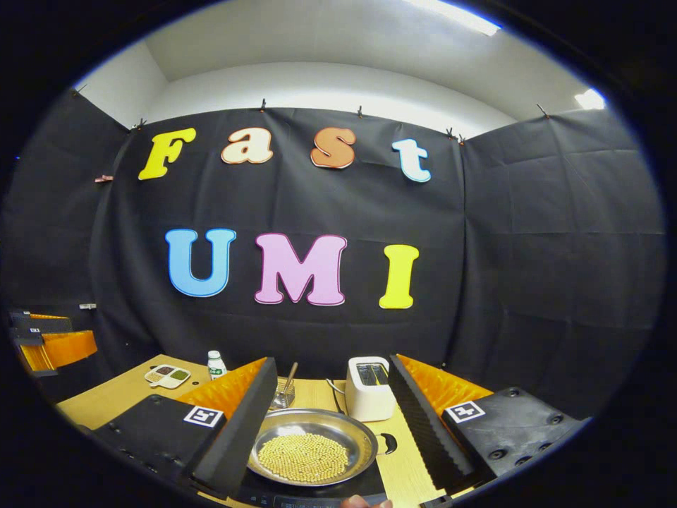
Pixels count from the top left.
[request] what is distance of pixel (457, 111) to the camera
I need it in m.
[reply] About 1.372 m from the camera.
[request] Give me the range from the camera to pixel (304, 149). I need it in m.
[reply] It's about 1.025 m away.
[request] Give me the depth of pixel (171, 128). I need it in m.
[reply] Estimated at 0.809 m.
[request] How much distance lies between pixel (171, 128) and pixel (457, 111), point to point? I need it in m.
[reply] About 2.120 m apart.
